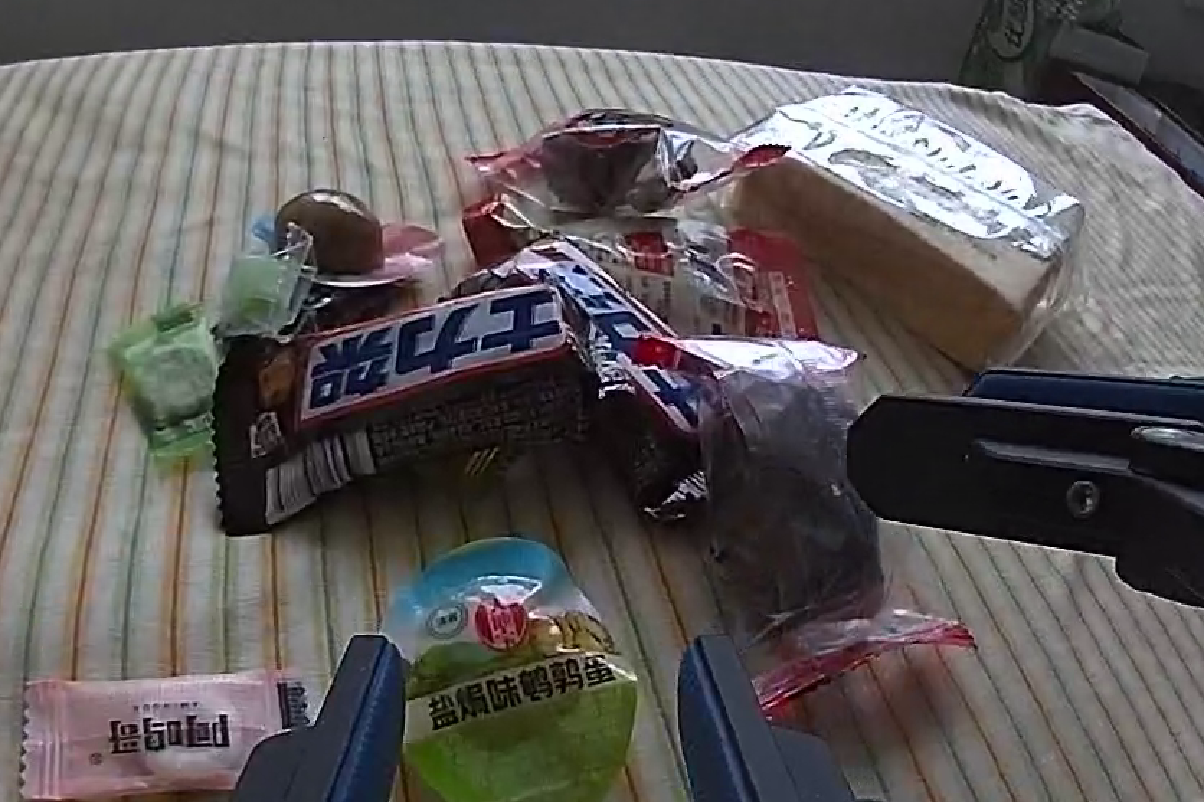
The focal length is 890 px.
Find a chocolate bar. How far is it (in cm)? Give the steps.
Pixel: (314, 413)
Edges: (214, 443), (589, 368)
Size in the image = sqrt((589 - 214)^2 + (443 - 368)^2) = 382 px
Physical size ≈ 7.6 cm
Distance = focal length * physical size / size in the image = 890 * 7.6 / 382 = 17.7 cm
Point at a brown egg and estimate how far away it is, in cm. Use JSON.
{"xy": [346, 231], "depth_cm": 21.0}
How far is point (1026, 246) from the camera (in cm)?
23.2
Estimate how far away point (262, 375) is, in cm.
17.1
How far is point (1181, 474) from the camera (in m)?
0.081
